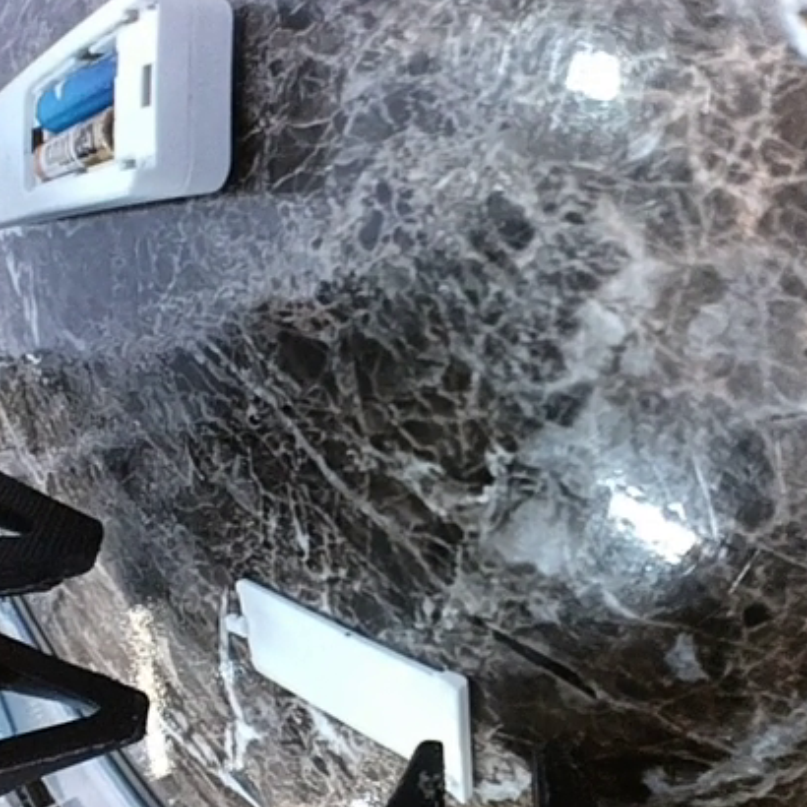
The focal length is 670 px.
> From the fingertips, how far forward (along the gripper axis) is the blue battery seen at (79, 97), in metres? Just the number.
0.052
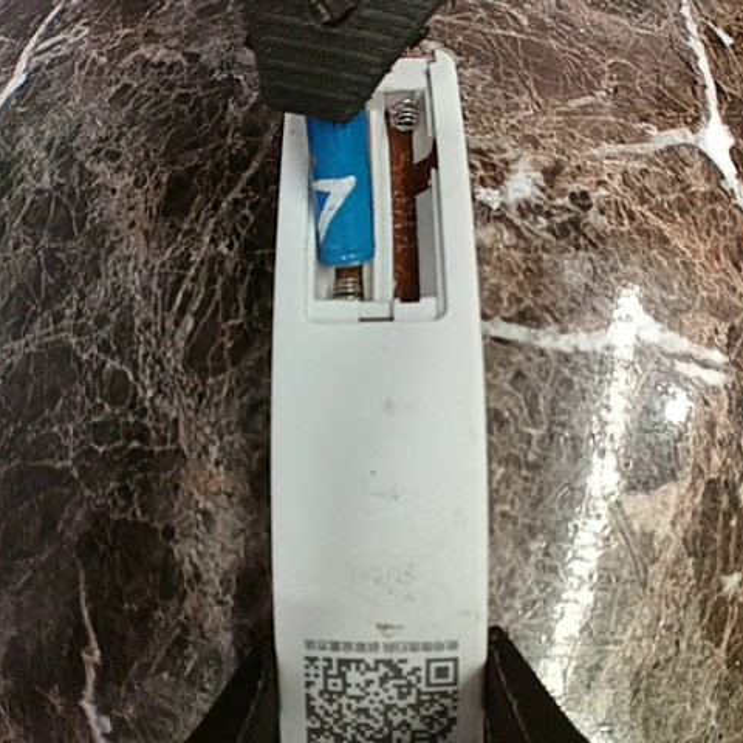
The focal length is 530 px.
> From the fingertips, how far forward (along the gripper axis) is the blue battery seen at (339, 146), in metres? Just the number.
0.030
